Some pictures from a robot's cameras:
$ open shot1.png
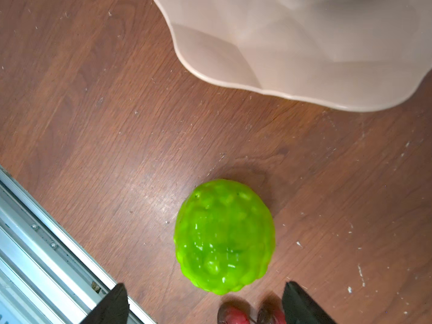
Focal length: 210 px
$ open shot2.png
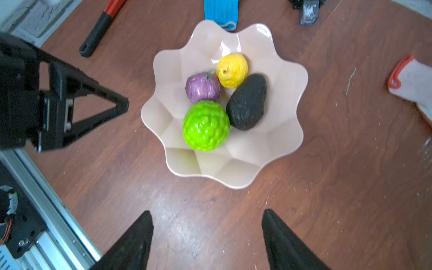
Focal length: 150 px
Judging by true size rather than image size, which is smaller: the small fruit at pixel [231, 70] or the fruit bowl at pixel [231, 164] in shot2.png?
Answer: small fruit
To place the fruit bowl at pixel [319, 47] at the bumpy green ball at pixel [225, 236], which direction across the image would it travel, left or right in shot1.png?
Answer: left
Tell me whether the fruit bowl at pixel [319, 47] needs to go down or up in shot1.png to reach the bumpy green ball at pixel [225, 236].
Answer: down
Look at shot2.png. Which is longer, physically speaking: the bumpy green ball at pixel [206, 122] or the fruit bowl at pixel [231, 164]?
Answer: fruit bowl
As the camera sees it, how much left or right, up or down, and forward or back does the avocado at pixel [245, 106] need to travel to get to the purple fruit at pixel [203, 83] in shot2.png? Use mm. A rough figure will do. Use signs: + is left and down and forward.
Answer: [+64, -36, +16]
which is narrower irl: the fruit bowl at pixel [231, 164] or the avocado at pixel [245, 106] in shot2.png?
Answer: avocado
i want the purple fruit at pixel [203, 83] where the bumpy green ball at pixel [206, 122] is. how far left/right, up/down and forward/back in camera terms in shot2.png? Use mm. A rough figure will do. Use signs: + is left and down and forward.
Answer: [-5, +60, -36]
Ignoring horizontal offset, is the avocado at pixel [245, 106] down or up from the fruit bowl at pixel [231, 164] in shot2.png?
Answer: up
